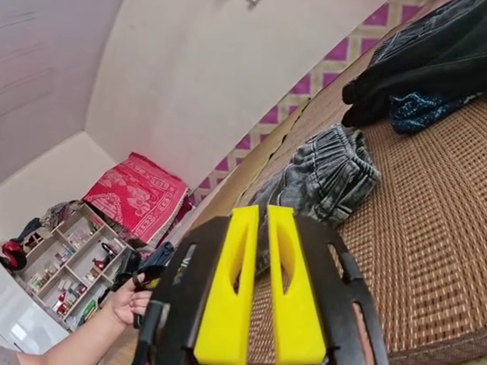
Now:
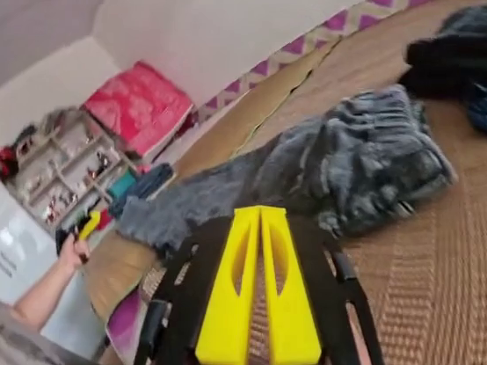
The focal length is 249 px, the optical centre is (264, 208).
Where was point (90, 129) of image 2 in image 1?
[93, 221]
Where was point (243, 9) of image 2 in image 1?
[217, 92]
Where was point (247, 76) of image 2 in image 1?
[233, 153]
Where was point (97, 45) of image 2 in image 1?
[91, 140]
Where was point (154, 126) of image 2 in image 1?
[153, 213]
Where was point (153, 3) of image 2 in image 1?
[137, 97]
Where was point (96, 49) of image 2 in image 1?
[90, 145]
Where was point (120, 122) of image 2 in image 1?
[121, 212]
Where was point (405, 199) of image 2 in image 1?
[340, 203]
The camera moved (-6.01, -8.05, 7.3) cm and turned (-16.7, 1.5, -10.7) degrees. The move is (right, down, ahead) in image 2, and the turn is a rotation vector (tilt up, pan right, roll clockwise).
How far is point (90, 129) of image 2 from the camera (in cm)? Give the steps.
Same point in image 1: (93, 221)
Lens distortion: too large to triangulate
Depth ≈ 284.3 cm
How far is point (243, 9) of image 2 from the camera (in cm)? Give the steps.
Same point in image 1: (217, 92)
Lens distortion: too large to triangulate
Depth ≈ 203.2 cm
